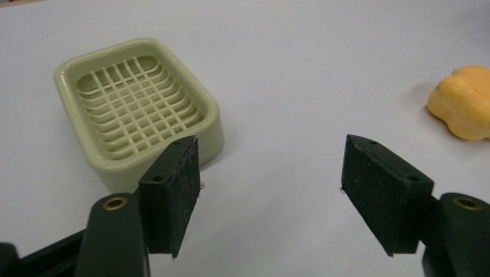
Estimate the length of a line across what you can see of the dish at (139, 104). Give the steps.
Real span ≈ 8.4 cm
Opposite edges: (76, 134), (201, 86)
Span in pixels = √((201 − 76)² + (134 − 86)²) = 134 px
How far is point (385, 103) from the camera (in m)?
0.22
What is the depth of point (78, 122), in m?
0.15
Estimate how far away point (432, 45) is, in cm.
28.3
